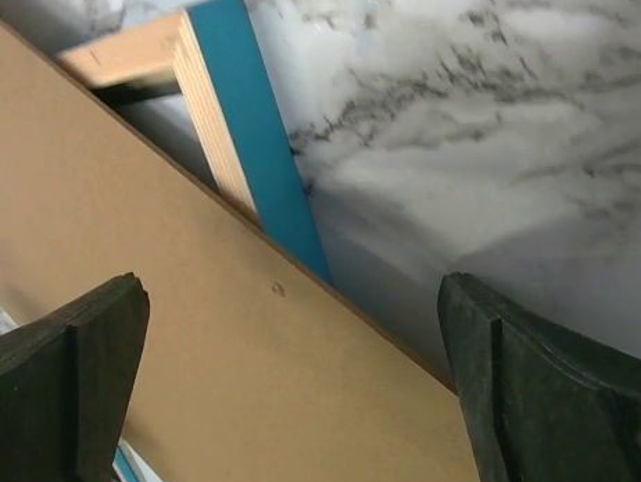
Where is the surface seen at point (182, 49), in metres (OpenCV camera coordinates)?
(-0.038, -0.053, 0.147)

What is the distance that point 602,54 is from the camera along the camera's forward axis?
3.98 inches

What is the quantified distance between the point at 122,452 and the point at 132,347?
397 mm

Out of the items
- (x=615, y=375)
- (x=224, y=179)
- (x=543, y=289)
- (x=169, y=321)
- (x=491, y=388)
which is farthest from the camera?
(x=169, y=321)

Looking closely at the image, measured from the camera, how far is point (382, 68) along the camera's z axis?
13.4 centimetres

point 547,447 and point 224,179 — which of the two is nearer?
point 547,447

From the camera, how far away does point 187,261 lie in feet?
0.636

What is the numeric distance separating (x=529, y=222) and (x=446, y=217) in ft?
0.073

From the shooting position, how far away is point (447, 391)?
14.6 cm

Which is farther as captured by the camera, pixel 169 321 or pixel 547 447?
pixel 169 321

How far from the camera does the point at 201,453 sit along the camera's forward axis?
295 millimetres

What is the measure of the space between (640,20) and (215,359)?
0.181 metres

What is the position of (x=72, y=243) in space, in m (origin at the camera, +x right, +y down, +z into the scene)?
(-0.119, 0.001, 0.259)

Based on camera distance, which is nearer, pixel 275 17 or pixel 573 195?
pixel 573 195

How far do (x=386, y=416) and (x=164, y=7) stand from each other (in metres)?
0.147

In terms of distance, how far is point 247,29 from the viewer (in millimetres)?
152

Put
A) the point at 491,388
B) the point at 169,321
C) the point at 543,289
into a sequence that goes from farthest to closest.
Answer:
the point at 169,321 > the point at 543,289 > the point at 491,388

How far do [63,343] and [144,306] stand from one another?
48 mm

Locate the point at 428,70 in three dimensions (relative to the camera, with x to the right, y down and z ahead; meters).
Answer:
(0.025, -0.040, 0.126)

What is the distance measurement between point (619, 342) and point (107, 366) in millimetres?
118

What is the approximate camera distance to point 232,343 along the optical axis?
0.667 feet

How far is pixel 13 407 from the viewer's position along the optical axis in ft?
0.273

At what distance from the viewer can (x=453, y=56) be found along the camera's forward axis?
0.120 metres
